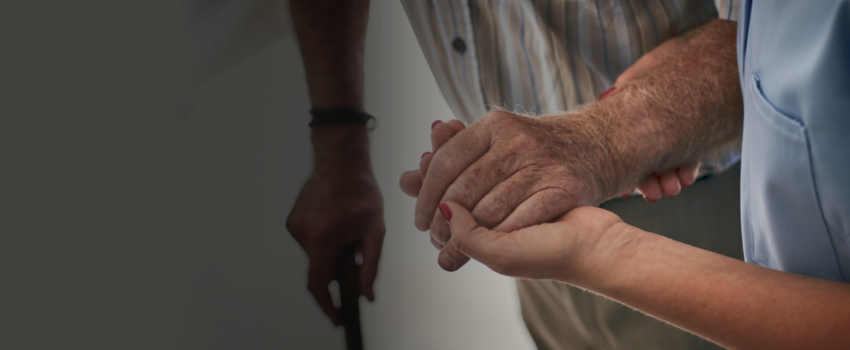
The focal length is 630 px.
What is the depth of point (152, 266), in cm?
47.1
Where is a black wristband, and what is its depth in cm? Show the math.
Position in the image: (341, 117)
Edge pixels: (313, 116), (376, 121)
Apparent size = √((376 − 313)² + (121 − 116)²) = 63 px
Real size ≈ 6.5 cm
Distance from the camera = focal length × real size ÷ apparent size = 630 × 6.5 ÷ 63 = 65.0 cm
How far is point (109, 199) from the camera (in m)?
0.44
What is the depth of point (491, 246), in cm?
65.9
